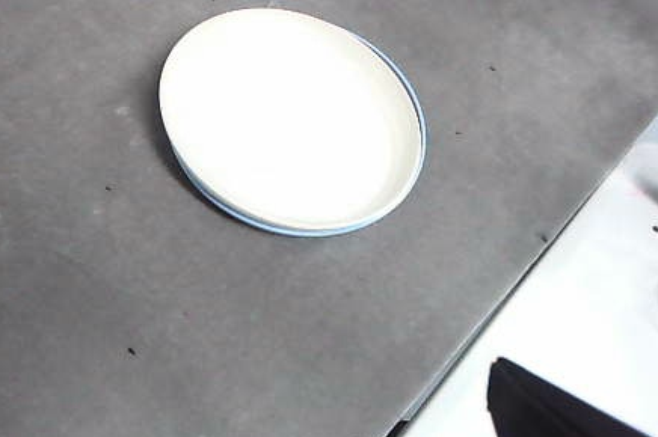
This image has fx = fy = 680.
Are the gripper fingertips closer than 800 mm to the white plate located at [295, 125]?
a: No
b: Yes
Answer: b
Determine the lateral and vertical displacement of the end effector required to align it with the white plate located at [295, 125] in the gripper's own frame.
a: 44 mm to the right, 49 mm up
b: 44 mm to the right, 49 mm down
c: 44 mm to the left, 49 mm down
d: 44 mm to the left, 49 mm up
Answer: b
